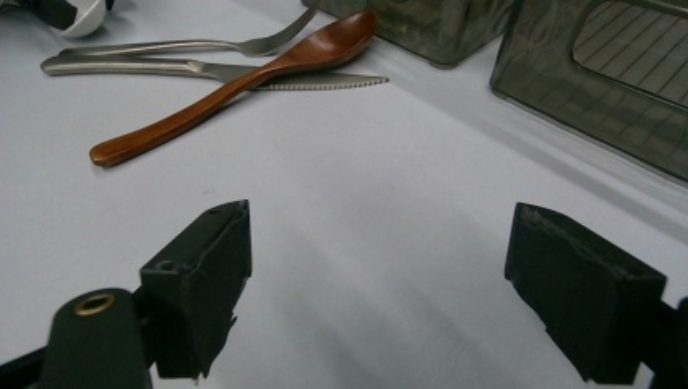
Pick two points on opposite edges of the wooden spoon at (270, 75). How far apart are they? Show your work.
Physical span ≈ 17.6 cm
Edge pixels: (97, 163), (375, 23)
Span in the image = √((375 − 97)² + (163 − 23)²) = 311 px
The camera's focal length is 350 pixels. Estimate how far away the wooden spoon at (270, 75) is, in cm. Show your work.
Distance = focal length × physical span / span in the image = 350 × 17.6 / 311 = 19.8 cm
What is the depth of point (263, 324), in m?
0.125
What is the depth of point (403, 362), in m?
0.114
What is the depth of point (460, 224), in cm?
14.5
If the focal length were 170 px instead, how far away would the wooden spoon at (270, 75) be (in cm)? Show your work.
Distance = focal length × physical span / span in the image = 170 × 17.6 / 311 = 9.6 cm
